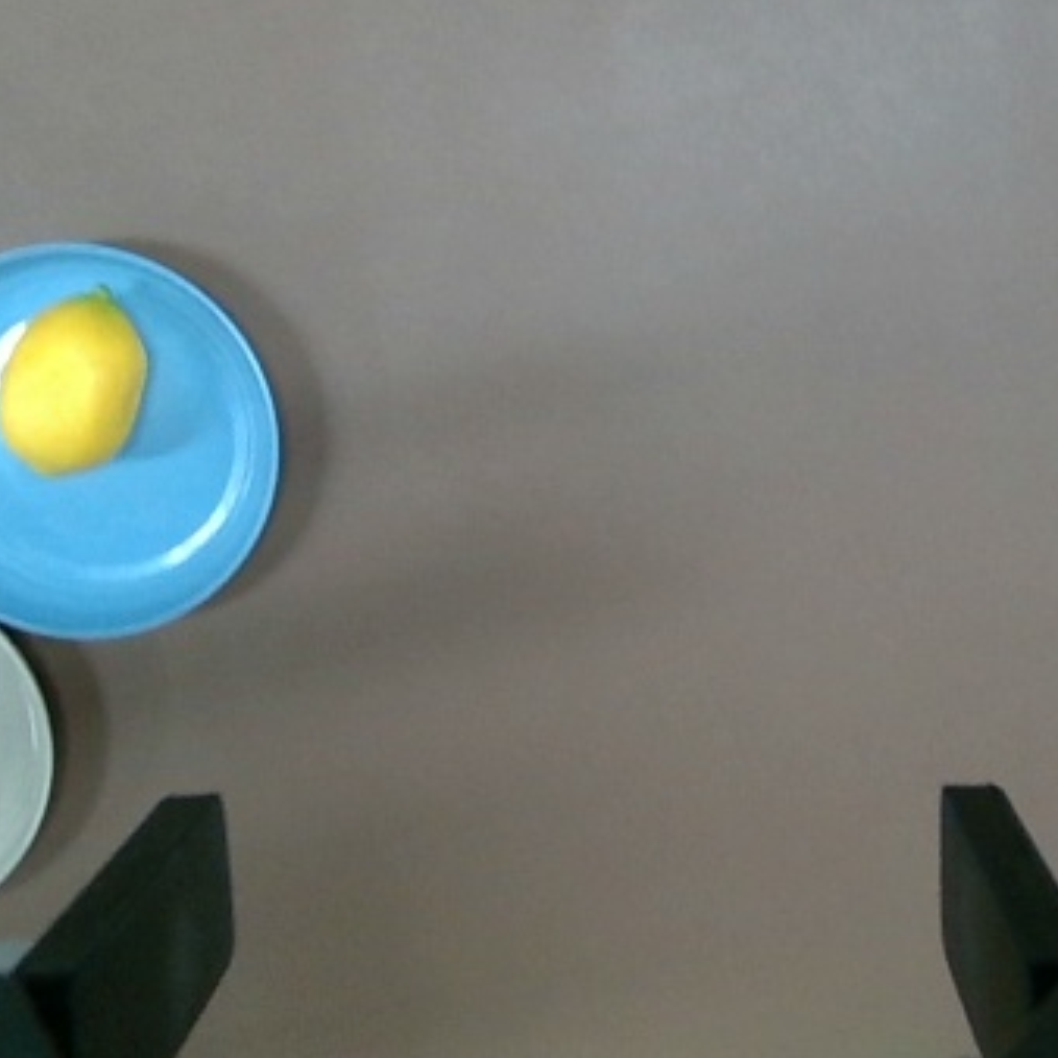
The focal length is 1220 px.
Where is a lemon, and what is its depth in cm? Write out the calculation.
Location: (73, 383)
Opposite edges: (46, 310), (97, 464)
Apparent span = √((97 − 46)² + (464 − 310)²) = 162 px
True span ≈ 7.6 cm
Depth = focal length × true span ÷ apparent span = 1220 × 7.6 ÷ 162 = 57.2 cm
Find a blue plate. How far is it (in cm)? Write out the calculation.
Location: (114, 549)
Opposite edges: (75, 245), (75, 636)
Apparent span = 636 − 245 = 391 px
True span ≈ 19.8 cm
Depth = focal length × true span ÷ apparent span = 1220 × 19.8 ÷ 391 = 61.8 cm
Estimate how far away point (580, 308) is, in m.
0.62
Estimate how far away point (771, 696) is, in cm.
65.1
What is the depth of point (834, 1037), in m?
0.68
